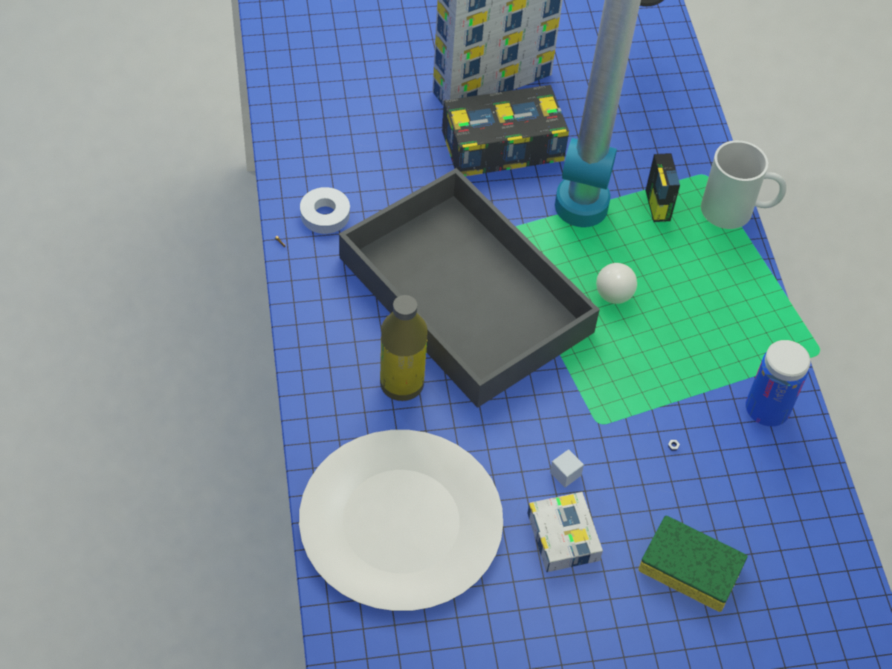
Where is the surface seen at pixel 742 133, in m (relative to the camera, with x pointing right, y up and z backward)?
(0.671, 0.456, -3.365)

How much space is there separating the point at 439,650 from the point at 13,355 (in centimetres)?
146.0

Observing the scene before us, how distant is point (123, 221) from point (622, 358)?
145.6cm

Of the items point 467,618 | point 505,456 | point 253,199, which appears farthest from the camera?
point 253,199

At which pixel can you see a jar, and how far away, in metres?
(777, 383), 1.903 metres

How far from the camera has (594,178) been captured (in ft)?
6.863

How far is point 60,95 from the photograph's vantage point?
10.936 feet

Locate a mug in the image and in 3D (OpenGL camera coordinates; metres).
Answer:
(737, 185), at (0.414, 0.211, -2.107)

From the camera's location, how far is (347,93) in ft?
7.572

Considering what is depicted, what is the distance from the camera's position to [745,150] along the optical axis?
2.150 metres

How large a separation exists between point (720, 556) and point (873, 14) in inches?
85.96

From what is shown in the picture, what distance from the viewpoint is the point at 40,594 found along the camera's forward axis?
2.635 meters

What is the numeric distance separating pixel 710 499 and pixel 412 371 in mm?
419

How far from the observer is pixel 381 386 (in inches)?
78.28

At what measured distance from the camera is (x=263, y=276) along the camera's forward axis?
120.71 inches

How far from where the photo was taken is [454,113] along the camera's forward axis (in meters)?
2.202

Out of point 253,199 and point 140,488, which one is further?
point 253,199

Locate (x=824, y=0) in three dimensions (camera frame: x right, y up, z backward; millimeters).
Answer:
(928, 819, -3637)

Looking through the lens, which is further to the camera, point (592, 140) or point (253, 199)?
point (253, 199)
